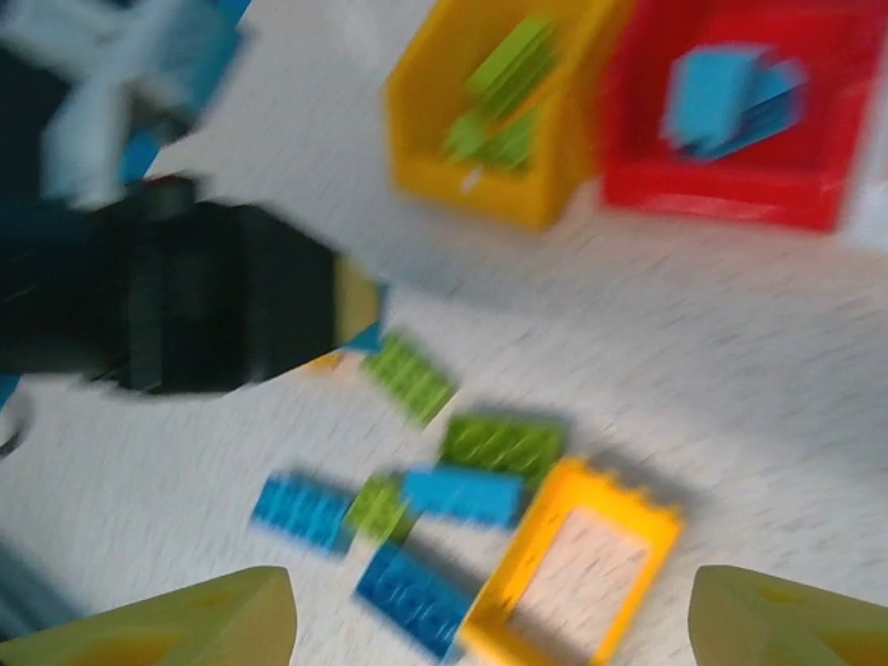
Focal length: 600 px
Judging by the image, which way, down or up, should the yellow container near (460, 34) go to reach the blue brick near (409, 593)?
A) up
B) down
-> B) down
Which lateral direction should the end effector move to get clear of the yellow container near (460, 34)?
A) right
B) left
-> A) right
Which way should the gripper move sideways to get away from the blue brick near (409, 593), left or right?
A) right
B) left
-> A) right
